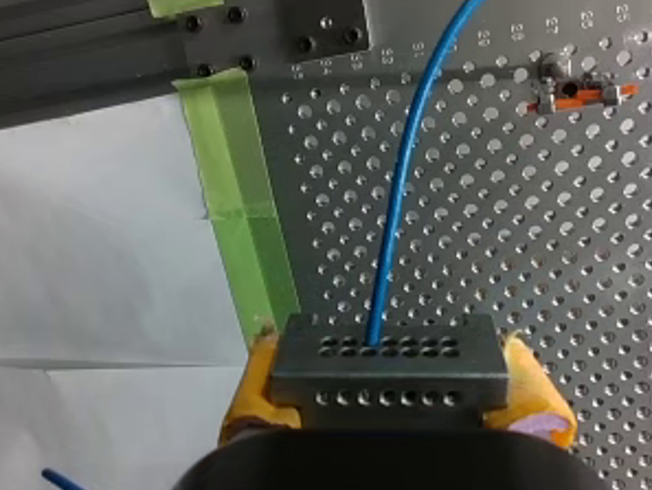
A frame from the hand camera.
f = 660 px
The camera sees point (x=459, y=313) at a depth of 0.46 m.
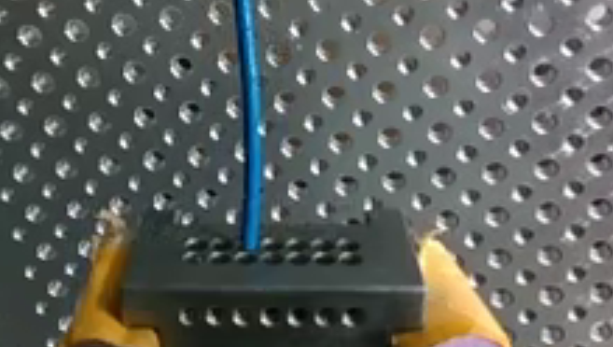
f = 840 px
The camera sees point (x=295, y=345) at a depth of 0.12 m.
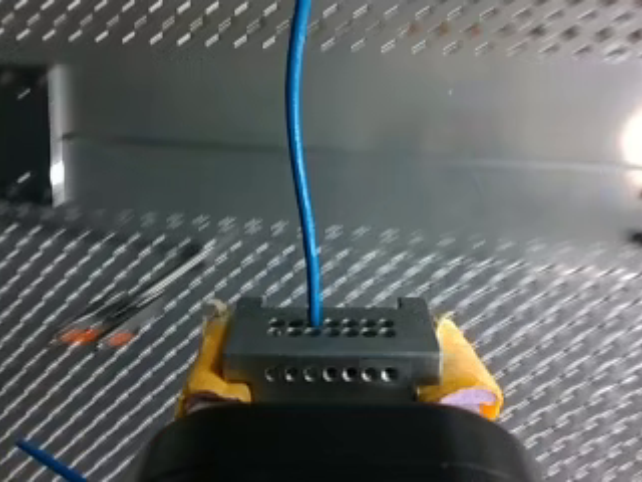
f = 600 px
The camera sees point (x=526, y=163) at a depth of 0.40 m.
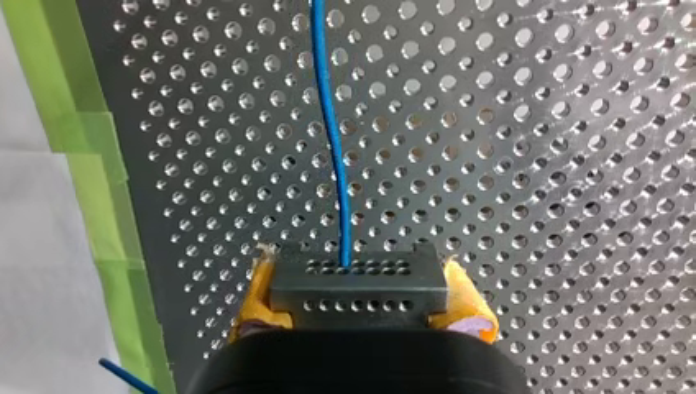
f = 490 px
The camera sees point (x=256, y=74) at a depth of 0.29 m.
